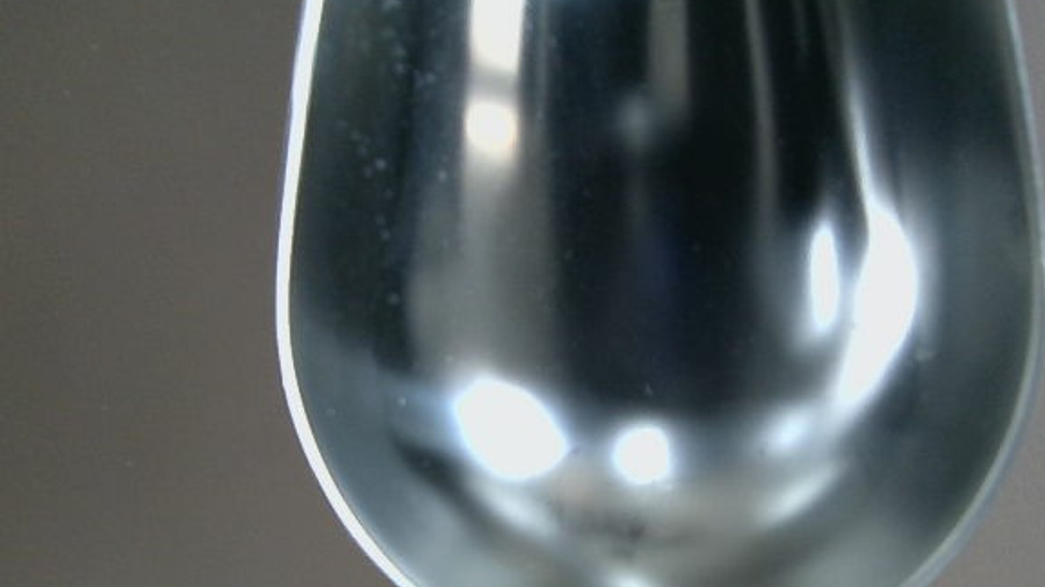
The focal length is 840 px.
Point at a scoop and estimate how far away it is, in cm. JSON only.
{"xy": [661, 265], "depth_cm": 14.3}
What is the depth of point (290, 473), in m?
0.30
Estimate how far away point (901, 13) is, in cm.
13.5
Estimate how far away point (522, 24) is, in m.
0.14
